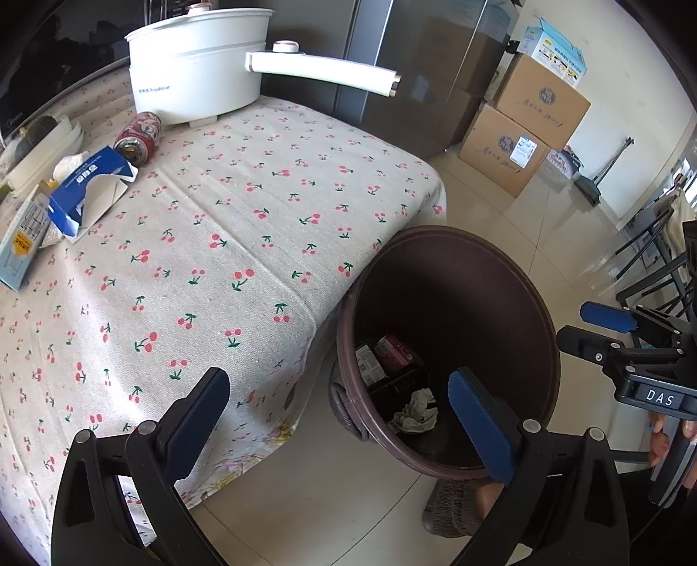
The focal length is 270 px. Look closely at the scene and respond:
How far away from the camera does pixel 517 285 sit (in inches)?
10.94

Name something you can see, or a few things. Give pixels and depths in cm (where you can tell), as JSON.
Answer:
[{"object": "white dish", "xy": [44, 152]}, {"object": "grey fridge", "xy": [417, 65]}, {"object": "torn blue tissue box", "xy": [89, 191]}, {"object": "light blue carton", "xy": [21, 235]}, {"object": "white electric pot", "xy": [196, 65]}, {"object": "red can", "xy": [138, 135], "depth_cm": 19.6}]

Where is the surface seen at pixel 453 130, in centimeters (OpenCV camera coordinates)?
(43.6, -63.4, 83.1)

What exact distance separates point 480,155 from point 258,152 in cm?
104.9

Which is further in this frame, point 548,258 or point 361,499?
point 548,258

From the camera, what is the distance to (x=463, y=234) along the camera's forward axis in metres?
0.277

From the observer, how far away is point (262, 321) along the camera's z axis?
0.515 feet

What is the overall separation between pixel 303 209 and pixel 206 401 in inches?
6.86

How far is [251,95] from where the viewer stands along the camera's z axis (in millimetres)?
311

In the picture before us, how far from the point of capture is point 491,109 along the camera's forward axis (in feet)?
2.422

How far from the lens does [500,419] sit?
0.224 feet

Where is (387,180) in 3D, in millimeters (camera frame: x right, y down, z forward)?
(49, -119, 261)

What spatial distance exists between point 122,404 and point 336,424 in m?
0.369

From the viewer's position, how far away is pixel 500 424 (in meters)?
0.066

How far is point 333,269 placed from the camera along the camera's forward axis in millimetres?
188

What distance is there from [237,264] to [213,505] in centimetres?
41.4

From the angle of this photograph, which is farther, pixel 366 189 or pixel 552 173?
pixel 552 173

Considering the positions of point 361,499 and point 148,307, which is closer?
point 148,307
